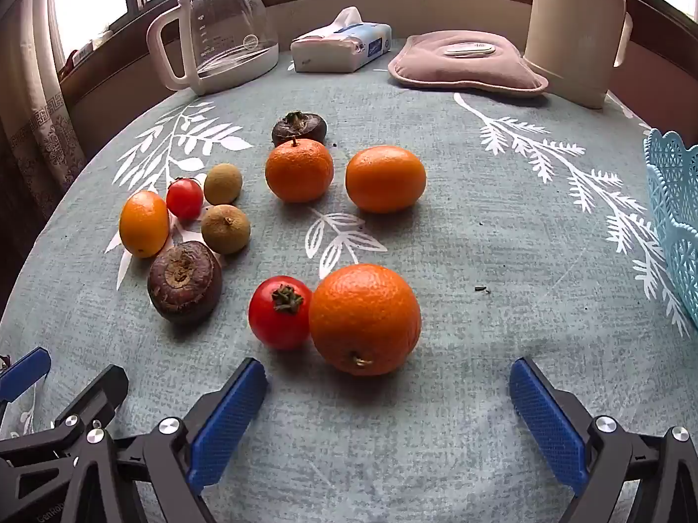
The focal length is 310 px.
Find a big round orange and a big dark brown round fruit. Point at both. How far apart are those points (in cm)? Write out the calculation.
Big round orange: pixel (364, 315), depth ≈ 9.1 cm
Big dark brown round fruit: pixel (185, 277), depth ≈ 12.0 cm
Offset across the image ≈ 8.7 cm
Depth offset = 12.0 − 9.1 = 2.9 cm
Total distance = √(offset across the image² + depth offset²) = √(8.7² + 2.9²) = 9.2 cm
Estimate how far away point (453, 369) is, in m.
0.111
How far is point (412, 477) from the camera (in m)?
0.086
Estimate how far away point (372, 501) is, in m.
0.080
